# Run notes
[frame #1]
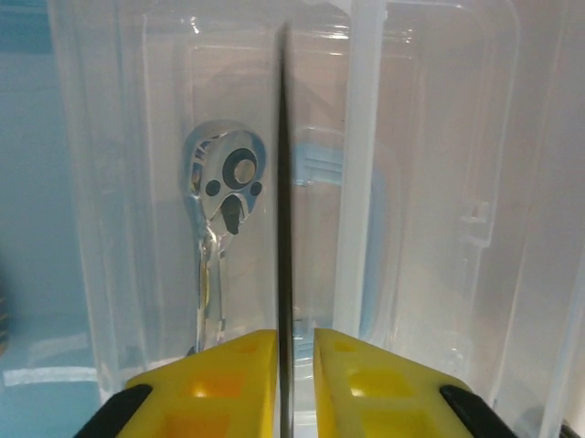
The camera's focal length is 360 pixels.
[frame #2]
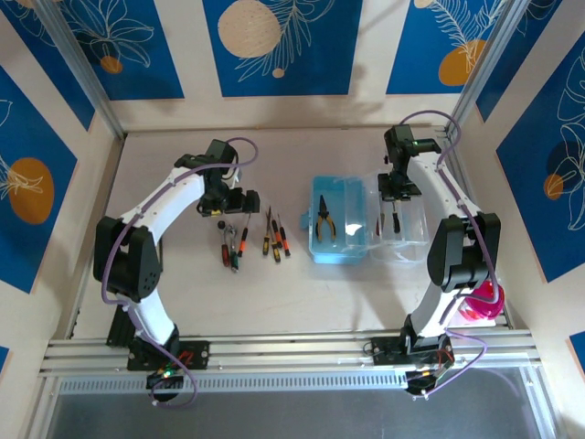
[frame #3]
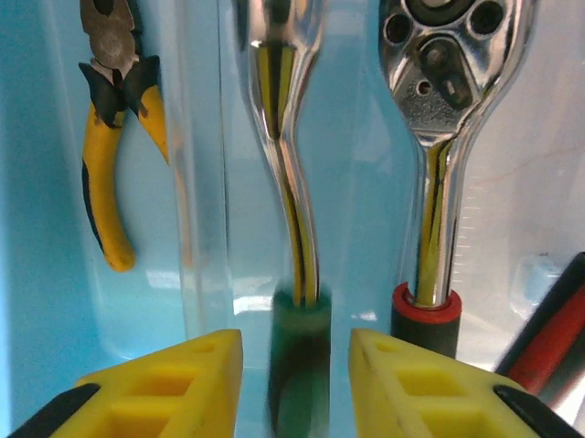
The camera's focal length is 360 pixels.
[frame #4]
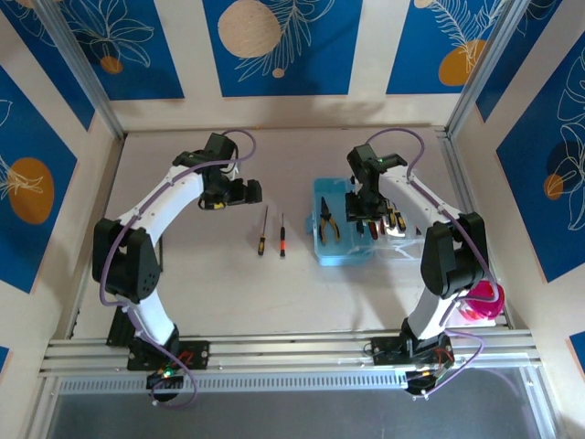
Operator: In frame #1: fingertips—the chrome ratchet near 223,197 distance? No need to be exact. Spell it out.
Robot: Five centimetres.
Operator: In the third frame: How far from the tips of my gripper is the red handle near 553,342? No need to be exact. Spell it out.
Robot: Seven centimetres.
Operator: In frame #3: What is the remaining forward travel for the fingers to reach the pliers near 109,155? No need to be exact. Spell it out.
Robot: Nine centimetres.
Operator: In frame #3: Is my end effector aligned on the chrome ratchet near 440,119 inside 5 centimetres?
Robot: No.
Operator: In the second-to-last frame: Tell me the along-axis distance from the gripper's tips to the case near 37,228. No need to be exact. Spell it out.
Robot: Seven centimetres.
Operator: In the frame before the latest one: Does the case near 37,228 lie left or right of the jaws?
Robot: Left.
